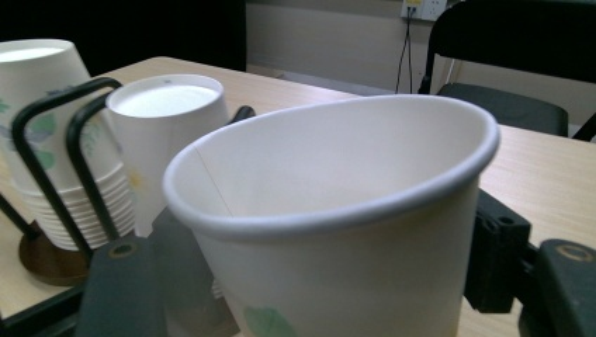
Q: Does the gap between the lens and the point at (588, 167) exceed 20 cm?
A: yep
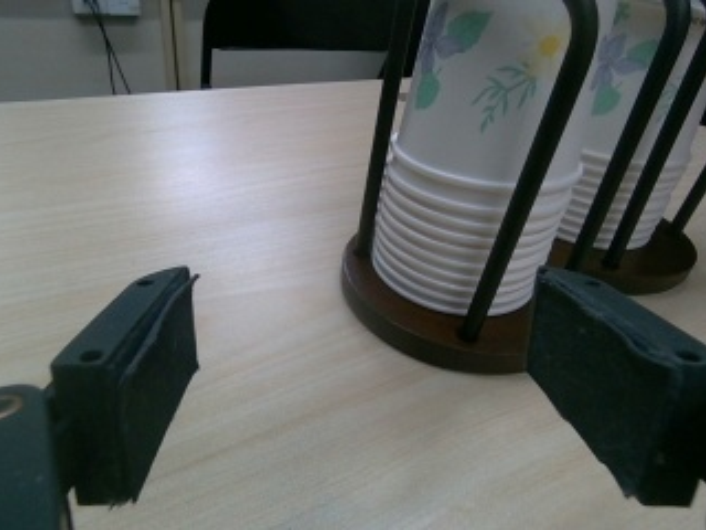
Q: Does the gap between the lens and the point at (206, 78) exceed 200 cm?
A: nope
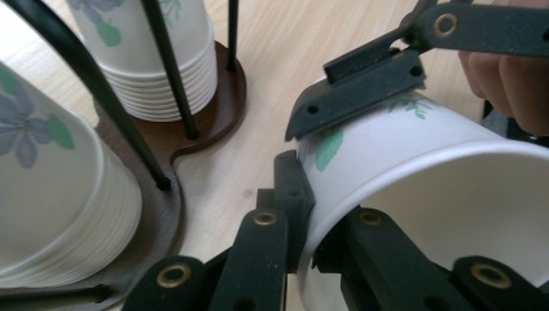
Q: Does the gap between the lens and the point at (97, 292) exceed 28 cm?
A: nope
